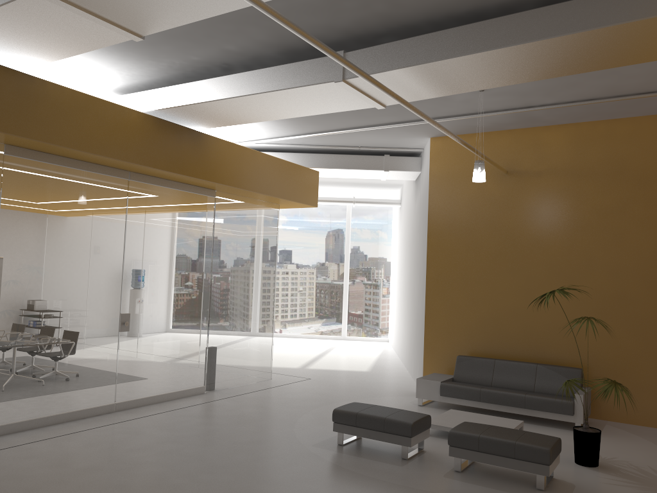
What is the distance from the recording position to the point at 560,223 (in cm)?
890

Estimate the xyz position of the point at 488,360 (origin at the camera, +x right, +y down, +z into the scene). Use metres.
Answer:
(2.52, 1.80, 8.97)

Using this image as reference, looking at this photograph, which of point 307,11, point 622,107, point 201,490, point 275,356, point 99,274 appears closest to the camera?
point 201,490

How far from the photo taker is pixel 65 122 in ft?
21.4

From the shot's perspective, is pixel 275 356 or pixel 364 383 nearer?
pixel 364 383

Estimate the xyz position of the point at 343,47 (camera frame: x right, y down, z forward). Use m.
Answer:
(0.17, -2.23, 6.36)

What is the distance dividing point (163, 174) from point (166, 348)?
8.43 feet

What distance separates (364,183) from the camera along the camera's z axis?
50.2ft

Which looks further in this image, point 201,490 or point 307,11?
point 307,11

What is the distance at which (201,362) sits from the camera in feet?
29.8

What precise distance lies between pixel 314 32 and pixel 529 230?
5022mm

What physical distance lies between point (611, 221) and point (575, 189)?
718 mm

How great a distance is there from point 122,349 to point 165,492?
10.7ft

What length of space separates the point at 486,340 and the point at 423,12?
18.7 ft

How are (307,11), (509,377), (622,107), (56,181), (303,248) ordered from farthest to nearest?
(303,248) → (509,377) → (622,107) → (56,181) → (307,11)

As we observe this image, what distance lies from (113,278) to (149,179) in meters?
1.52

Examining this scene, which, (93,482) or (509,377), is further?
(509,377)

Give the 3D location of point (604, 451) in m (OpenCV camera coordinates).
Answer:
(3.27, 2.44, 6.76)

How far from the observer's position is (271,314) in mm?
10589

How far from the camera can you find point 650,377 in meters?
8.11

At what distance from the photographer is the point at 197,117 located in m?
7.77

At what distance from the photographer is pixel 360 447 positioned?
21.4 ft

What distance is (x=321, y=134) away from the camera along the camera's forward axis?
10064mm
